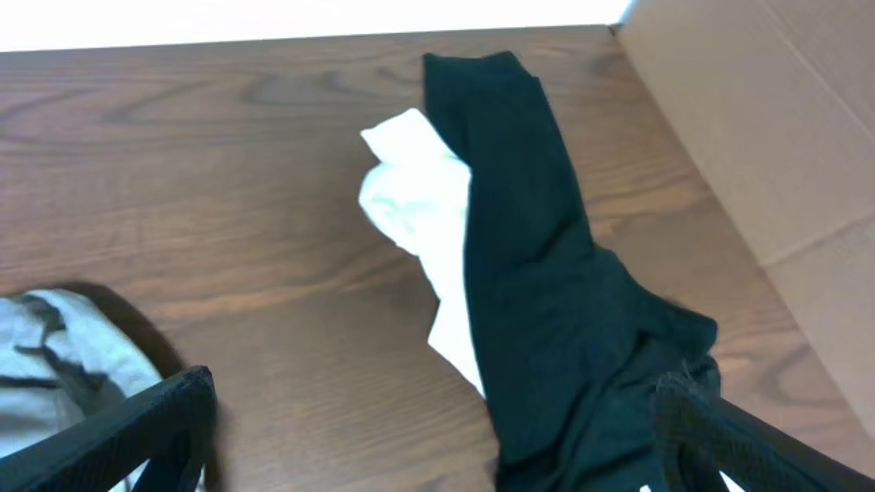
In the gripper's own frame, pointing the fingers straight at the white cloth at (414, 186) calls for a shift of 0.9 inches left and 2.7 inches down.
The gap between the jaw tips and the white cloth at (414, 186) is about 15.4 inches.
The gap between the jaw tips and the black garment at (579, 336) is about 12.9 inches.
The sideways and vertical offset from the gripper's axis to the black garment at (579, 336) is 5.0 inches right and 6.6 inches down.
